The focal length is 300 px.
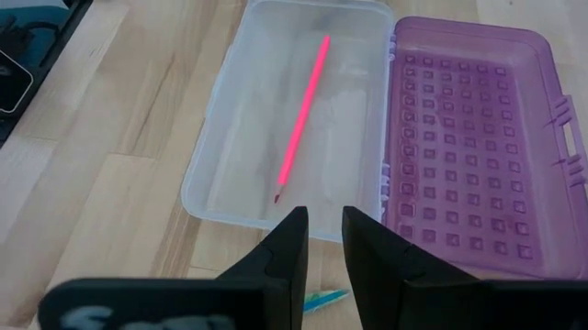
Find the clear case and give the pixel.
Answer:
[225, 137]

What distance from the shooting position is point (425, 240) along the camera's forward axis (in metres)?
0.22

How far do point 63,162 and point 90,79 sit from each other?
87 mm

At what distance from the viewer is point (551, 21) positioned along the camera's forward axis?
31.1cm

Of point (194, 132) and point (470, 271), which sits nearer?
point (470, 271)

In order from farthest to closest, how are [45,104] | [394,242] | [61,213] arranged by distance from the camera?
[45,104] → [61,213] → [394,242]

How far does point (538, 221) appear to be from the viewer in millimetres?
219

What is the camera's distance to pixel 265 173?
0.24 m

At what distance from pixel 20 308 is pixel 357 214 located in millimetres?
244

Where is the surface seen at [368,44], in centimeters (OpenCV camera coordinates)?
(7.2, -12.0, 29.2)

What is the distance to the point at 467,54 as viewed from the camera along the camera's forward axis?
28.4 centimetres

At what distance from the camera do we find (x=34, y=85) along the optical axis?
0.27m

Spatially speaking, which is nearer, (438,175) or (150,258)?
(150,258)

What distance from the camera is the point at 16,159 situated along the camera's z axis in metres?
0.25

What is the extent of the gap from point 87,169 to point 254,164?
13.7 cm

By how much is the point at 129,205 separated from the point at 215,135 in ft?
0.28

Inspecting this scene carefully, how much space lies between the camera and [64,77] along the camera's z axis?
0.28m

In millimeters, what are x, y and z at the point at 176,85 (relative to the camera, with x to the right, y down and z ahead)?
(-111, -76, 277)
